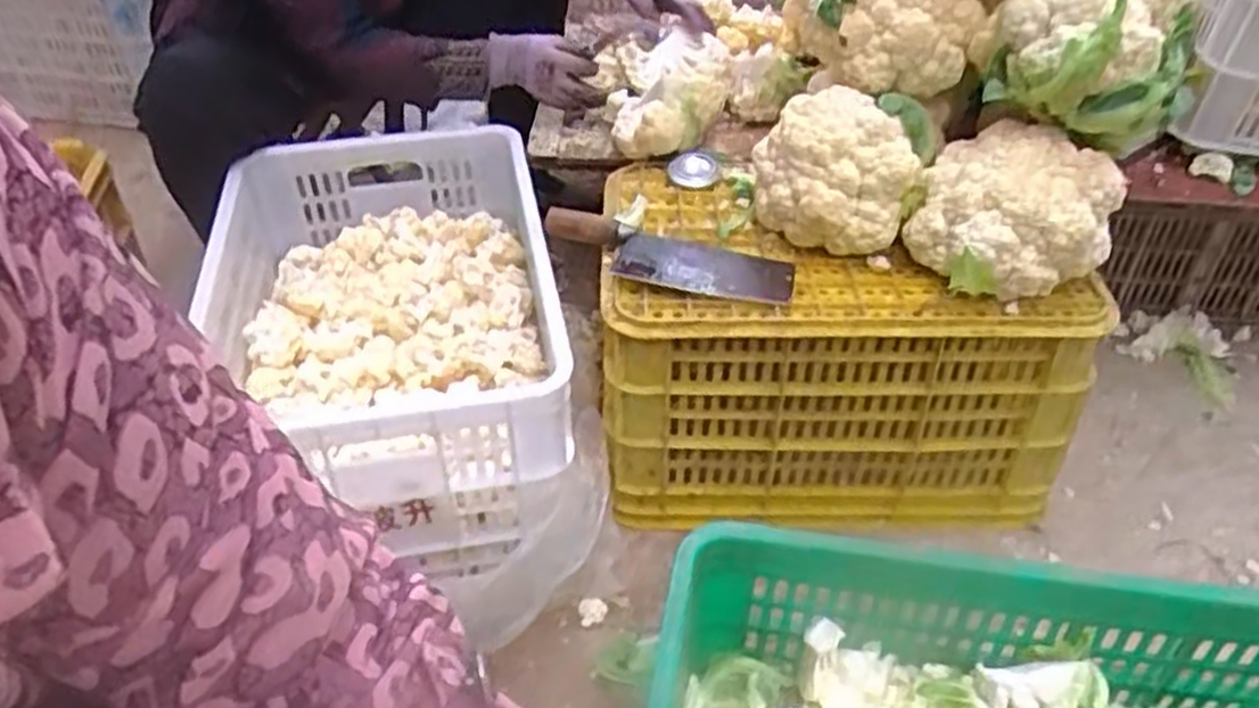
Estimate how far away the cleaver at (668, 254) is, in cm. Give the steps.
Opposite edges: (547, 230), (793, 292)
Real span ≈ 26.1 cm
Span in the image = √((793 − 547)² + (292 − 230)²) = 254 px
Focal length ≈ 920 px
Depth = focal length × real span / span in the image = 920 × 26.1 / 254 = 94.5 cm
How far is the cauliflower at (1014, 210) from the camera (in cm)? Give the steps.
Opposite edges: (900, 233), (1110, 233)
Real span ≈ 21.0 cm
Span in the image = 1110 − 900 = 210 px
Depth = focal length × real span / span in the image = 920 × 21.0 / 210 = 92.0 cm
